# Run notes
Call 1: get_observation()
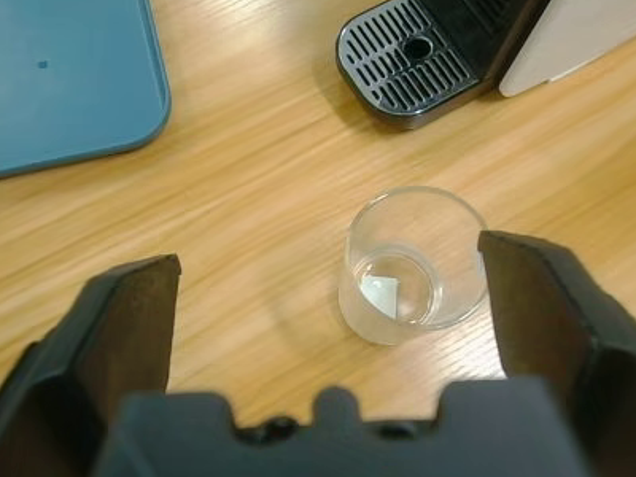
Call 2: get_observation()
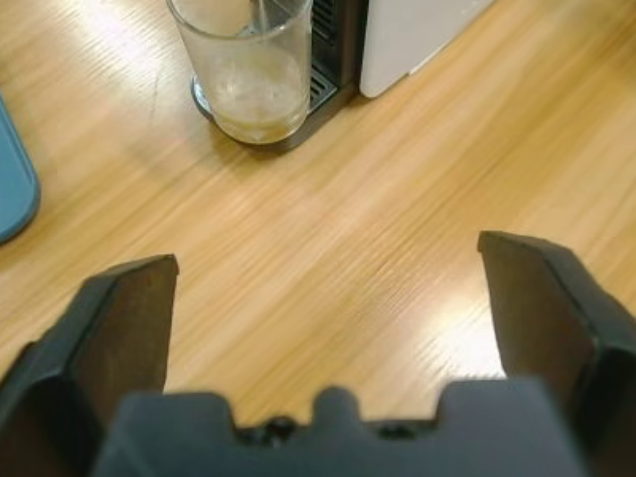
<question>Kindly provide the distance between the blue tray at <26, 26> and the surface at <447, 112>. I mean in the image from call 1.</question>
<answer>Estimated: 300 mm.</answer>
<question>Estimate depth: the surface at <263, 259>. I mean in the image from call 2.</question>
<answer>Looks like 301 mm.</answer>
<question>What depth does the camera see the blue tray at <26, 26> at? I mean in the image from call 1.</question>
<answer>349 mm or so.</answer>
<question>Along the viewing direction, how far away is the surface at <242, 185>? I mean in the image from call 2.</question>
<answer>The depth is 324 mm.</answer>
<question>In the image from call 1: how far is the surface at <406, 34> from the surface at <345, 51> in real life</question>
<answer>Estimated: 43 mm.</answer>
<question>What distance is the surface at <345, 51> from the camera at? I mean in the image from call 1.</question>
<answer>That's 330 mm.</answer>
